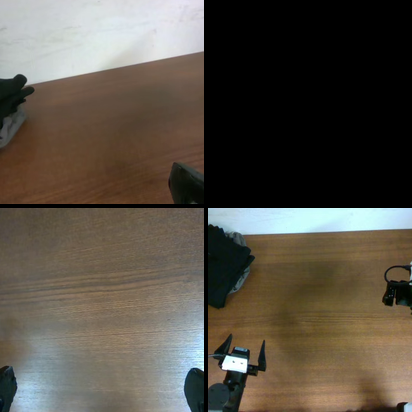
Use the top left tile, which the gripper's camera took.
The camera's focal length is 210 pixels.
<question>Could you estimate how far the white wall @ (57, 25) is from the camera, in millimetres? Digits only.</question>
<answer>546</answer>
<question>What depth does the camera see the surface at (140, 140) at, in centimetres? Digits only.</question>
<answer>37.5</answer>
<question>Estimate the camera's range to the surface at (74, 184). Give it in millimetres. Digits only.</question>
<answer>295</answer>
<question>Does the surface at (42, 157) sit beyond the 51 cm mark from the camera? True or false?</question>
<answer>false</answer>
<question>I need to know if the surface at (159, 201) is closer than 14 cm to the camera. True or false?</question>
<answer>false</answer>
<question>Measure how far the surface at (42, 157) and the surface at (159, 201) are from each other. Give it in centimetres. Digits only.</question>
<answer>19.0</answer>
